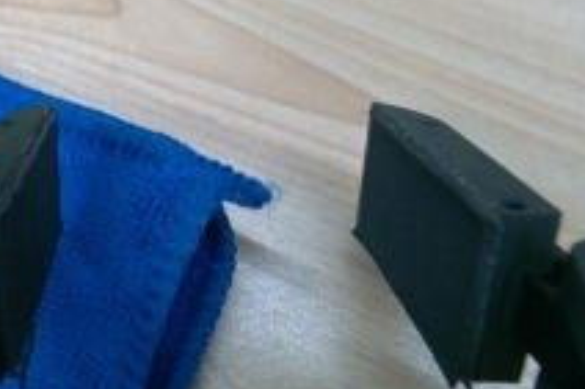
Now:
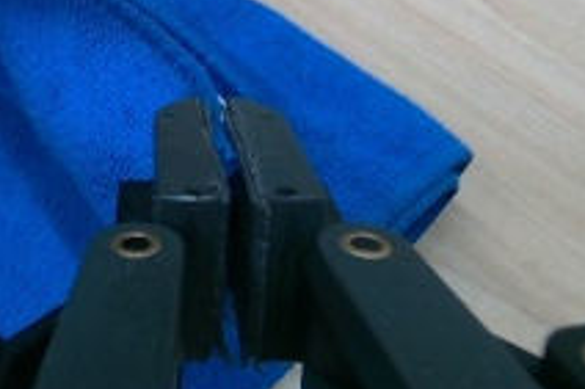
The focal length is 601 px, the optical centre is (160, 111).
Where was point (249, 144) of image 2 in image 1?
on the gripper
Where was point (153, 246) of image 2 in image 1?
on the gripper
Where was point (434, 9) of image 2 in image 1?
out of view
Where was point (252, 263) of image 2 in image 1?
on the gripper
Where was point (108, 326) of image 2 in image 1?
on the gripper
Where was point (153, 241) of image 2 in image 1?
on the gripper
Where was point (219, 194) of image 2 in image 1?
on the gripper
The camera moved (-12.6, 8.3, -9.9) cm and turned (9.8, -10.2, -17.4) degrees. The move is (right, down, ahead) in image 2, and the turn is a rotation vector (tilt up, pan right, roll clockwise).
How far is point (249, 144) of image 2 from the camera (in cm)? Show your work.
Same point in image 1: it moves with the camera, so can't triangulate
Depth by eye ≈ 9.0 cm
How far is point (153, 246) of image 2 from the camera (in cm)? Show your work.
Same point in image 1: it moves with the camera, so can't triangulate
Depth by eye ≈ 6.9 cm
